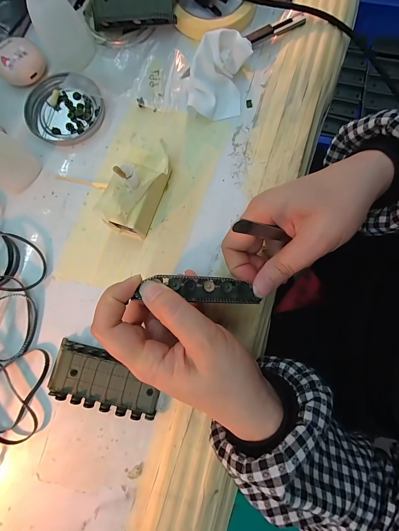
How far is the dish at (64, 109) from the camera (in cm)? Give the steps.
Endpoints: (23, 109), (104, 109)
Actual size ≈ 8.5 cm
Size in the image = 104 − 23 = 81 px
Focal length ≈ 270 px
Depth = focal length × actual size / size in the image = 270 × 8.5 / 81 = 28.3 cm
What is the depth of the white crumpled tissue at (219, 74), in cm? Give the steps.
Endpoints: (227, 29), (210, 119)
Actual size ≈ 9.1 cm
Size in the image = √((227 − 210)² + (119 − 29)²) = 92 px
Depth = focal length × actual size / size in the image = 270 × 9.1 / 92 = 26.7 cm
